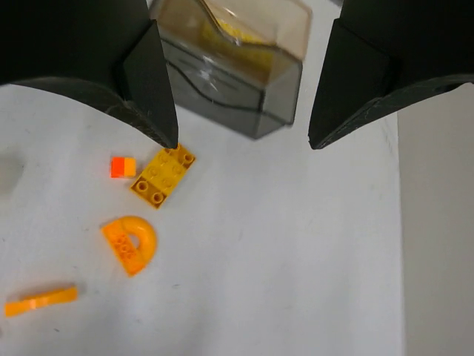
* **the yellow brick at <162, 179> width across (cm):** 3
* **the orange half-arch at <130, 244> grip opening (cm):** 4
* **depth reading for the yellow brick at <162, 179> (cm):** 26
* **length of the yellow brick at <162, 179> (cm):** 6
